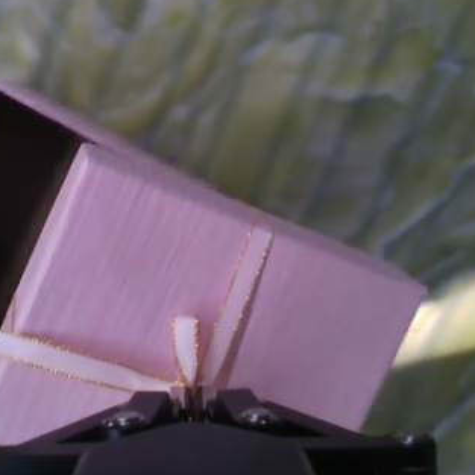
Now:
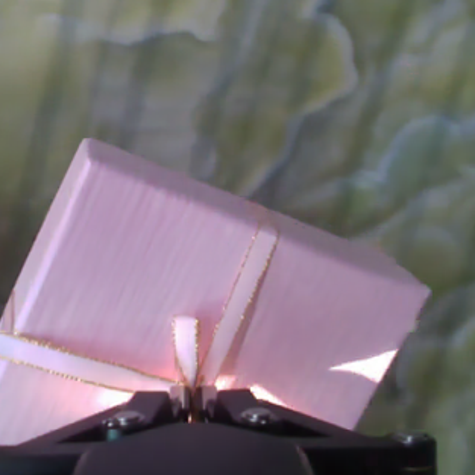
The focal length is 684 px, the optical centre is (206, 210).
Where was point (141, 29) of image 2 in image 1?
[355, 90]
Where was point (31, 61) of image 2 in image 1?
[271, 107]
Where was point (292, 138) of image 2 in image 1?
[454, 184]
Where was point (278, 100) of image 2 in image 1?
[448, 154]
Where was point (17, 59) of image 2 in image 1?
[261, 105]
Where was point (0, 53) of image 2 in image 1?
[250, 99]
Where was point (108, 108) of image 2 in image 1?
[321, 147]
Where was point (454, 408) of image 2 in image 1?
out of view
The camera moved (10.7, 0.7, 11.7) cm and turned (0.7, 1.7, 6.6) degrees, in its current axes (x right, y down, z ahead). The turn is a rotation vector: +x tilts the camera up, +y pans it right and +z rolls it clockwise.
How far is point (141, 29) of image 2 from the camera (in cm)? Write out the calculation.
Same point in image 1: (355, 90)
Lens distortion: small
Without the rotation = (355, 90) rotated by (-0.7, -1.7, -6.6) degrees = (319, 84)
Parallax in x = 319 - 141 = 178 px
Pixels from centre = 319 - 206 = 113 px
Depth = (focal length * move right - pixels from centre * move ahead) / parallax = (684 * 10.7 - 113 * 11.7) / 178 = (7318.8 - 1322.1) / 178 = 5996.7 / 178 = 33.7 cm
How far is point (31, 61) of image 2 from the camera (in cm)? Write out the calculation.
Same point in image 1: (271, 107)
Lens distortion: small
Without the rotation = (271, 107) rotated by (-0.7, -1.7, -6.6) degrees = (239, 110)
Parallax in x = 239 - 31 = 208 px
Pixels from centre = 239 - 206 = 33 px
Depth = (focal length * move right - pixels from centre * move ahead) / parallax = (684 * 10.7 - 33 * 11.7) / 208 = (7318.8 - 386.1) / 208 = 6932.7 / 208 = 33.3 cm
